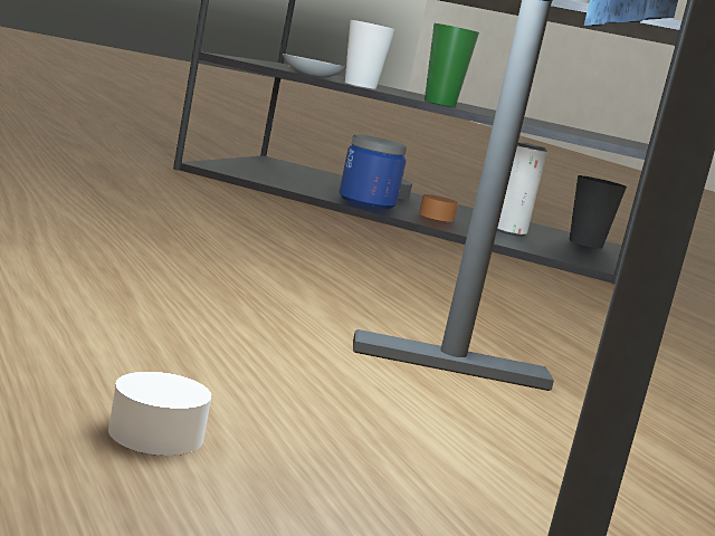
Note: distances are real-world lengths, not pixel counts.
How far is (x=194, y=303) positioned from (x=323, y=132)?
73.30 inches

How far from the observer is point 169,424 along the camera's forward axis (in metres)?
0.529

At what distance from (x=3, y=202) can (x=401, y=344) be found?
0.496 metres

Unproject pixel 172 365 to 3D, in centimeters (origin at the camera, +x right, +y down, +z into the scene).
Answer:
(-12.4, 6.6, 67.1)

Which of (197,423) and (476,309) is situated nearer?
(197,423)

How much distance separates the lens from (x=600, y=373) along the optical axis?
0.377 m

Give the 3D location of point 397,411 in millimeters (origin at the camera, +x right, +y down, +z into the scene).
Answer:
(27, 97, 674)

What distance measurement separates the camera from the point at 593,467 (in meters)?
0.380

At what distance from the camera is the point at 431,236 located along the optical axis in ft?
4.572

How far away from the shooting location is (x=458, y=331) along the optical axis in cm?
78.3

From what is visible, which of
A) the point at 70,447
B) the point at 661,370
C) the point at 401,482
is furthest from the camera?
the point at 661,370

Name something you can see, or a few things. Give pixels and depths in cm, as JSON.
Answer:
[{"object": "cap", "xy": [159, 413], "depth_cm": 52.6}]

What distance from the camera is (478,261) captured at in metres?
0.771

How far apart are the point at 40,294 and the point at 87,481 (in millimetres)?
311

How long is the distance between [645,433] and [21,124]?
4.033 feet

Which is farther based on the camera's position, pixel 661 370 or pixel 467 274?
pixel 661 370

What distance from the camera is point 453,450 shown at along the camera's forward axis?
0.626 metres

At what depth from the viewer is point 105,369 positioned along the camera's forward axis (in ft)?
2.098
